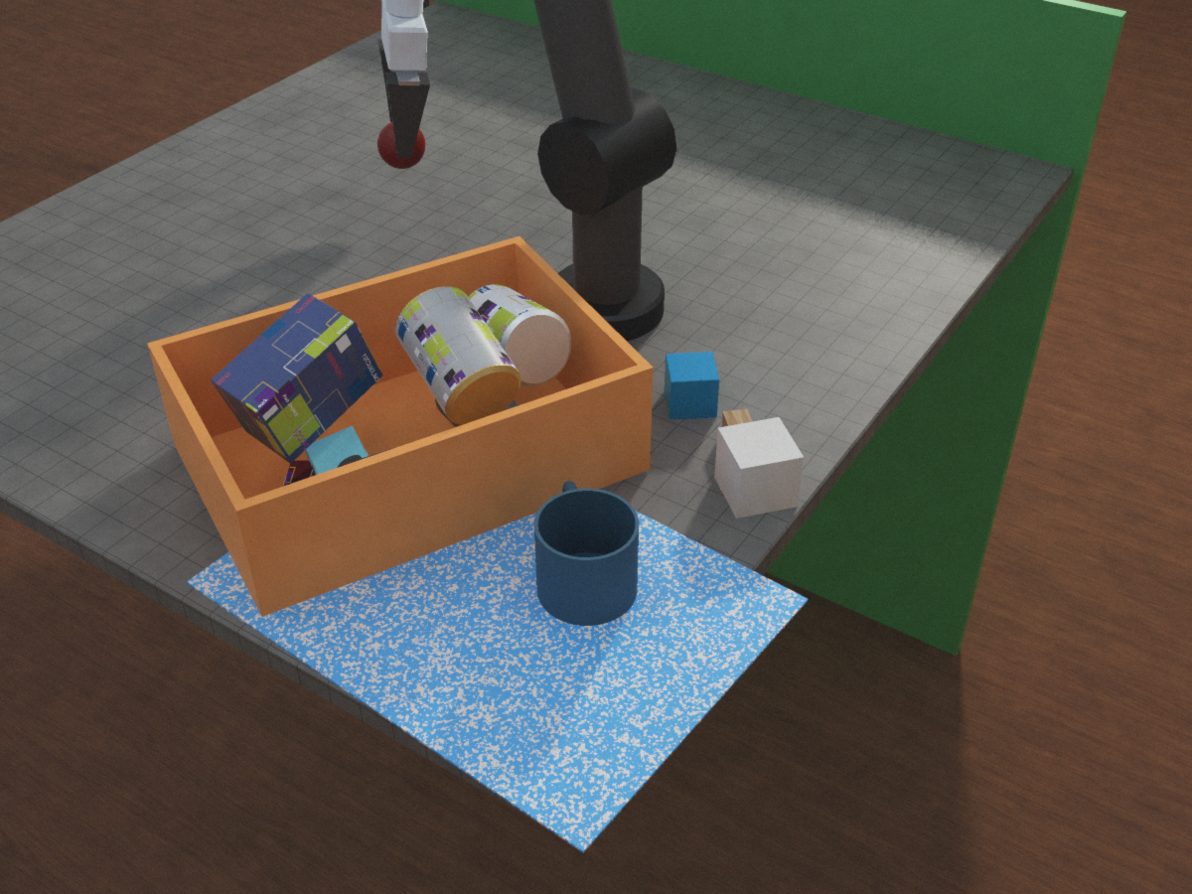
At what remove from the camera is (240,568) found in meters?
1.122

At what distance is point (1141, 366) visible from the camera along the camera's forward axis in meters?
2.964

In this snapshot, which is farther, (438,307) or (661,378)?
(661,378)

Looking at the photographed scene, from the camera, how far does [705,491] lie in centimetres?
122.6

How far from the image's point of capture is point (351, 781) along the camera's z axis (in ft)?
6.909

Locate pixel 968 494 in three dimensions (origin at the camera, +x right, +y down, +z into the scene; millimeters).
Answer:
(592, 75, 2097)

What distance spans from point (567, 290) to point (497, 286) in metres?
0.073

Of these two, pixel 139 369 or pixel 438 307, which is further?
pixel 139 369

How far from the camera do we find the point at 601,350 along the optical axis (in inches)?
48.44

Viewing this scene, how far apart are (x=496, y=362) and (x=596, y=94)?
31.0cm

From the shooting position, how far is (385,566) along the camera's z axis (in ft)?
3.744

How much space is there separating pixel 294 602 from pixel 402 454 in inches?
6.34

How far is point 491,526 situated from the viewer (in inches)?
46.45

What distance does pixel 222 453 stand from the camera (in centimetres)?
126.0

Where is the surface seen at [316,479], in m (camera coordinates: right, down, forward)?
(-0.224, 0.026, 1.053)

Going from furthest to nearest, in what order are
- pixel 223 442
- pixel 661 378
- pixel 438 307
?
1. pixel 661 378
2. pixel 223 442
3. pixel 438 307

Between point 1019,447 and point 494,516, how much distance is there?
1.849 m
